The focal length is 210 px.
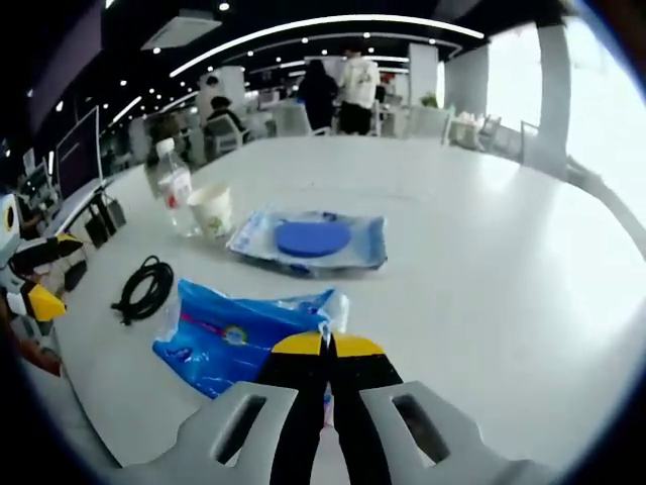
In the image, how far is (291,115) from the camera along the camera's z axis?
2.055 m

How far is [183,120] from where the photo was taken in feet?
11.108

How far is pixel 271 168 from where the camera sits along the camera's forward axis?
588 mm

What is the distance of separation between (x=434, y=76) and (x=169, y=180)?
5762 millimetres

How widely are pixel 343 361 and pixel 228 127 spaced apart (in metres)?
2.890

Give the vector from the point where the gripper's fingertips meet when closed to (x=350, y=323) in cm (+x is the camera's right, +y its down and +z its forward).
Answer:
(1.1, 2.6, 6.7)

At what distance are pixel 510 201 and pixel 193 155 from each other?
476.7 cm

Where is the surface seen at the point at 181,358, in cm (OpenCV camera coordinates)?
(-9.2, 7.5, 9.6)

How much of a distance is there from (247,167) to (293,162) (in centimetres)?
14.9

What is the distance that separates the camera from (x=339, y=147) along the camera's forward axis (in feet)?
2.442

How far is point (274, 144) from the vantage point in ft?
2.850

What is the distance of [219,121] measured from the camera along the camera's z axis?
219.4 cm

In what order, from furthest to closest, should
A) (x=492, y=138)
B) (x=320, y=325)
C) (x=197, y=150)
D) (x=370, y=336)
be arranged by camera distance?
(x=197, y=150) → (x=492, y=138) → (x=370, y=336) → (x=320, y=325)

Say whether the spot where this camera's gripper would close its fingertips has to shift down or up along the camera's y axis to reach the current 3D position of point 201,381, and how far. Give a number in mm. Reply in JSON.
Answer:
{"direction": "down", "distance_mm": 28}

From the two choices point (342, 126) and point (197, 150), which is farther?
point (197, 150)

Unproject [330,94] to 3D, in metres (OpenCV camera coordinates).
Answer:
(0.042, -1.752, 2.186)

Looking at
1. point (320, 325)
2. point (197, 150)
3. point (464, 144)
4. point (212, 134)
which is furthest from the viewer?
point (197, 150)

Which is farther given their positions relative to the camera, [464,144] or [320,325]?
[464,144]

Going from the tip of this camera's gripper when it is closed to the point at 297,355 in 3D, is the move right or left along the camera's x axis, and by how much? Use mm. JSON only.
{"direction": "left", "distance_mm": 24}

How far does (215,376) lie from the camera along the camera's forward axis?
0.094 meters

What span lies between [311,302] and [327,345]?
47mm

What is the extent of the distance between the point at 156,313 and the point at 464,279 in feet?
1.286

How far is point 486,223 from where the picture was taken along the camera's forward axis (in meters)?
0.312

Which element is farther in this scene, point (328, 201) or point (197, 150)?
point (197, 150)

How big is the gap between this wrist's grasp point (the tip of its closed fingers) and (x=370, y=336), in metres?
0.071

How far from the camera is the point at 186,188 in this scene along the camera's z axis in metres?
0.293

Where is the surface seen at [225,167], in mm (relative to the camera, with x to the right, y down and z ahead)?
(-353, -249, 660)
